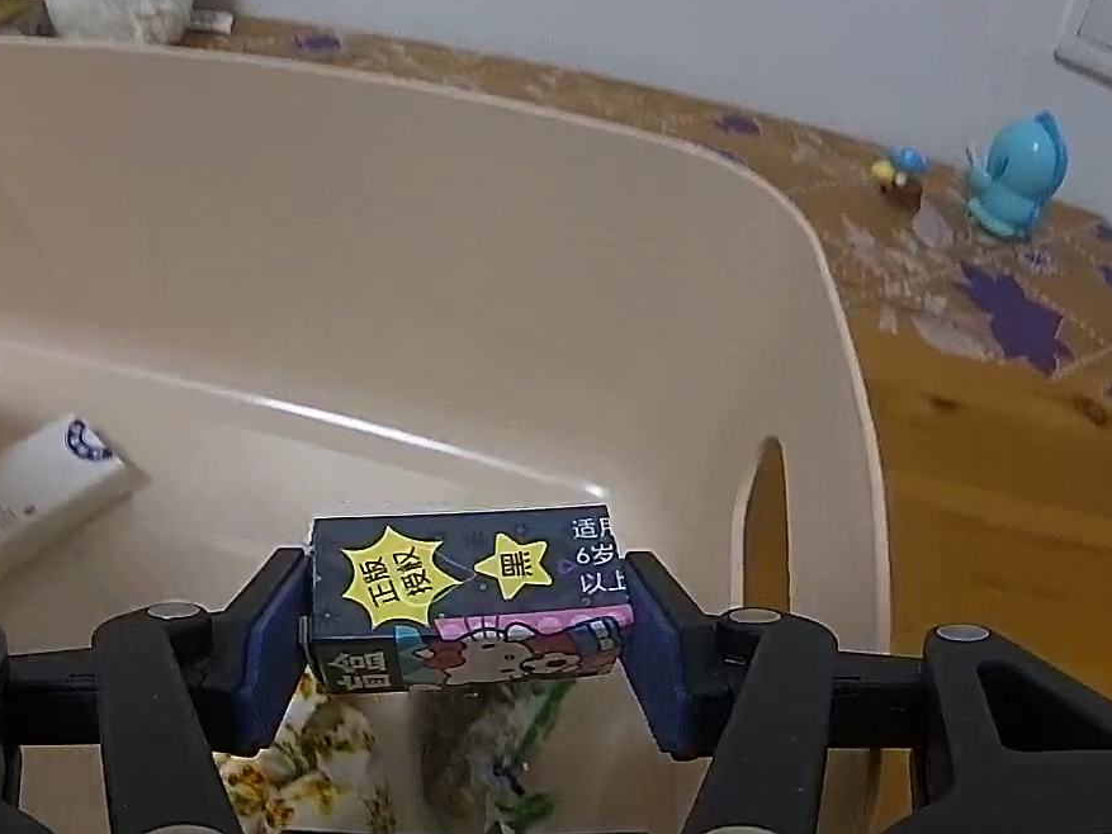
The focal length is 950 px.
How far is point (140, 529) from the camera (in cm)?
26.6
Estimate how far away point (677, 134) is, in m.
0.502
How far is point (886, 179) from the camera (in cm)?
47.5
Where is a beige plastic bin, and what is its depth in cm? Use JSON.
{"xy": [246, 176], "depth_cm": 26.4}
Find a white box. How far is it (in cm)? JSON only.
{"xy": [31, 500], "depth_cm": 25.2}
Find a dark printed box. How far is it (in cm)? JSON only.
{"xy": [468, 595], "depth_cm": 12.9}
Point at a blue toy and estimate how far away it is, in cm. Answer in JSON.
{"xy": [1020, 176], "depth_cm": 44.3}
